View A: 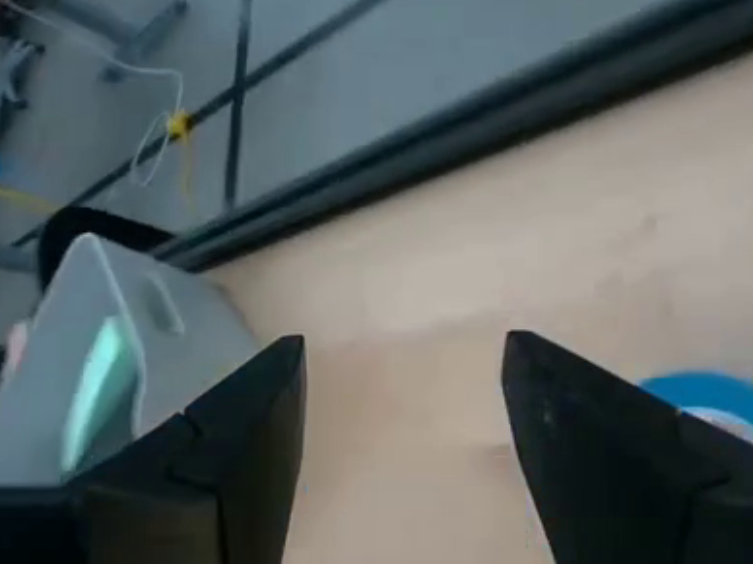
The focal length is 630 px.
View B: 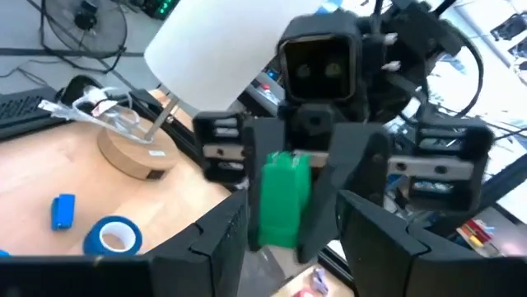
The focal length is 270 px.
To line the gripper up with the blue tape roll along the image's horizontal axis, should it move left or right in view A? right
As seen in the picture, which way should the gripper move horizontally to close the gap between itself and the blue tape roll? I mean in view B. left
